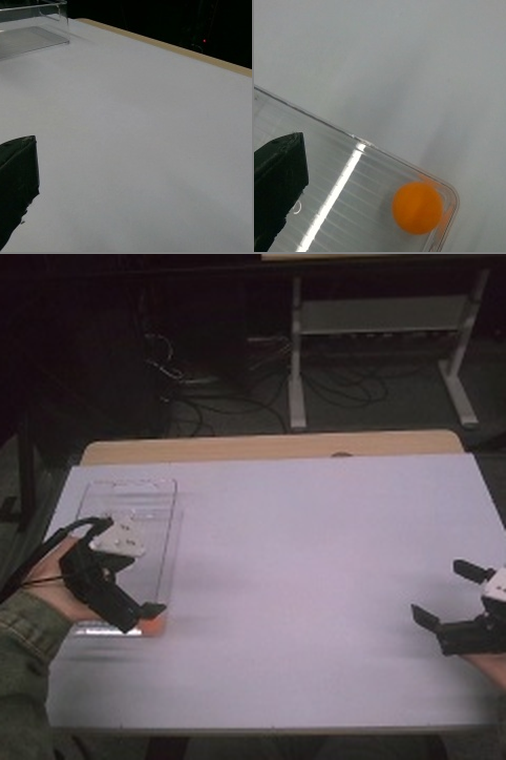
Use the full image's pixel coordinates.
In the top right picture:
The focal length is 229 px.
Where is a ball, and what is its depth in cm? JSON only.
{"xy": [417, 207], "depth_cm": 17.0}
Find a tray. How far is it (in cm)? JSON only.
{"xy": [333, 158], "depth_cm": 23.5}
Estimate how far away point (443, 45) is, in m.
0.26
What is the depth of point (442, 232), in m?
0.20
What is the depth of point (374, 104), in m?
0.25
